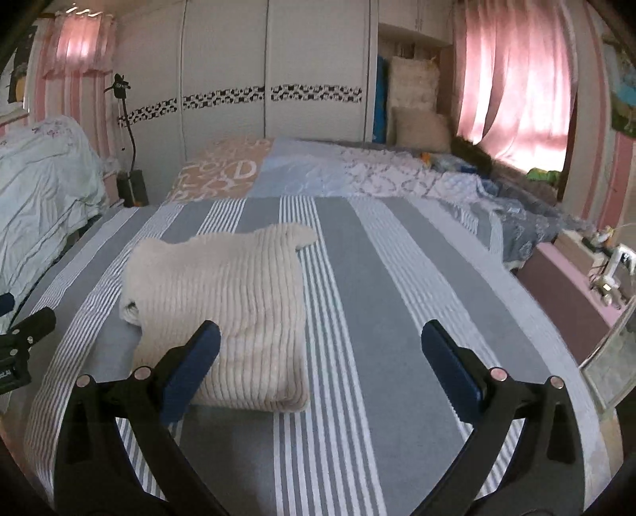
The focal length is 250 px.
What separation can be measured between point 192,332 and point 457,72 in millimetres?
2781

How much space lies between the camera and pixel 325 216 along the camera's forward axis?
542 millimetres

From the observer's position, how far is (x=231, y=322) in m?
0.215

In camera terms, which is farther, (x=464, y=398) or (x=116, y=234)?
(x=116, y=234)

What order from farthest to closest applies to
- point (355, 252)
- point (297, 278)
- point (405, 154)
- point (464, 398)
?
point (405, 154), point (355, 252), point (297, 278), point (464, 398)

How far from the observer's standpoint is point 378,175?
122.1 centimetres

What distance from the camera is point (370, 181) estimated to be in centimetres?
115.7

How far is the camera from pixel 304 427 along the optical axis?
181 millimetres

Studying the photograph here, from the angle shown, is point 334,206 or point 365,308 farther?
point 334,206

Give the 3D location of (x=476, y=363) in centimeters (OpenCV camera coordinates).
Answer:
(5.7, 3.9, 6.9)

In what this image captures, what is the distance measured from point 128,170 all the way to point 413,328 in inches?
115.77

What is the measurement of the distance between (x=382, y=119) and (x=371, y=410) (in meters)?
2.726

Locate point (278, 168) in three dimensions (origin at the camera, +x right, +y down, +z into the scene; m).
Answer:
(-0.220, -0.479, 1.303)

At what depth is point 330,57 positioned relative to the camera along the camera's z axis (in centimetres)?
180.6

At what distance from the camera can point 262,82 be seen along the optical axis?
75.95 inches

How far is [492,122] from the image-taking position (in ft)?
4.515

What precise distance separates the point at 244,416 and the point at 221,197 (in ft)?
3.646

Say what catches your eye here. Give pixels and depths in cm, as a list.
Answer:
- bedspread (398,278): 36.6 cm
- sweater (235,302): 23.0 cm
